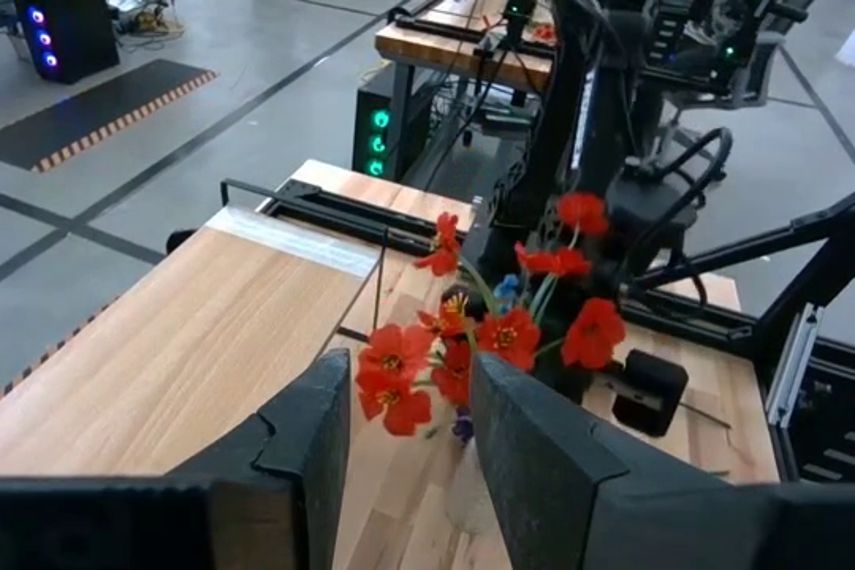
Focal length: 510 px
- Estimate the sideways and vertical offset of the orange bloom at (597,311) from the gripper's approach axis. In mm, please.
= 107 to the right; 46 down
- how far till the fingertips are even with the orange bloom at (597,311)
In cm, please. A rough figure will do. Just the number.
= 15
